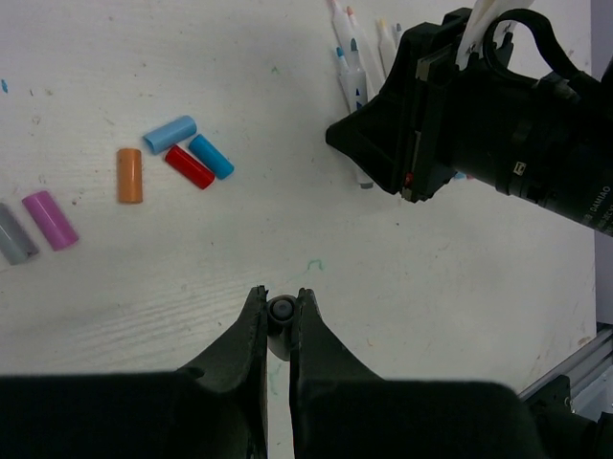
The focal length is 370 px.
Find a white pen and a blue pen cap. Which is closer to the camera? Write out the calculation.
White pen: at (388, 50), depth ≈ 32.3 cm
Blue pen cap: at (201, 147), depth ≈ 23.2 cm
Depths: 23.2 < 32.3
Closer: blue pen cap
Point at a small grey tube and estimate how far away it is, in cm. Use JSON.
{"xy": [17, 248], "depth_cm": 18.2}
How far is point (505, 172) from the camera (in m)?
0.192
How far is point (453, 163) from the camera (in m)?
0.218
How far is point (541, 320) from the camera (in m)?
0.514
